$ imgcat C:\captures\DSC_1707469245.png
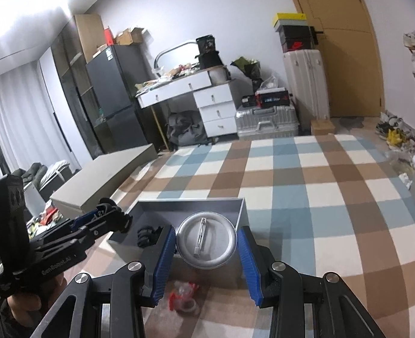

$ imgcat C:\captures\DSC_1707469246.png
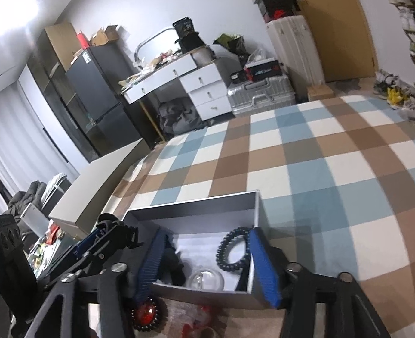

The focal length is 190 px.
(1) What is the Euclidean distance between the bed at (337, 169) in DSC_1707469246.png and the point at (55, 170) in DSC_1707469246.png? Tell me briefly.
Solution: Estimated: 354.7 cm.
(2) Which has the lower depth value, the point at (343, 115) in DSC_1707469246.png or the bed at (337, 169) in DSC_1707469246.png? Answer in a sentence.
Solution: The bed at (337, 169) in DSC_1707469246.png is in front.
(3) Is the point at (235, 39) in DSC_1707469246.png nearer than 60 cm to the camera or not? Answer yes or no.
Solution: no
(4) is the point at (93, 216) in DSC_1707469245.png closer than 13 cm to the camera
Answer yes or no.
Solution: no
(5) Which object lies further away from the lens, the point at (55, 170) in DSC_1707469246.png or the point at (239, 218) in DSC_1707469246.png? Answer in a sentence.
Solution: My answer is the point at (55, 170) in DSC_1707469246.png.
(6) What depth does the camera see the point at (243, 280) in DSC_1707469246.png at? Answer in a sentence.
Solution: It's about 15.0 cm away.
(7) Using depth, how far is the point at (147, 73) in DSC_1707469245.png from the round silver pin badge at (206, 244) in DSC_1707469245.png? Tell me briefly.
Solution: Best guess: 244.5 cm.
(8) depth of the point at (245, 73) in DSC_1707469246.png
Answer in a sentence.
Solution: It's about 120.1 cm away.
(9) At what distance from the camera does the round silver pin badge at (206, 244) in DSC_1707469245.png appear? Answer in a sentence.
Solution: I'd say 11.6 cm.
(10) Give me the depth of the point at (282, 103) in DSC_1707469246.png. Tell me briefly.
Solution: Around 117.3 cm.
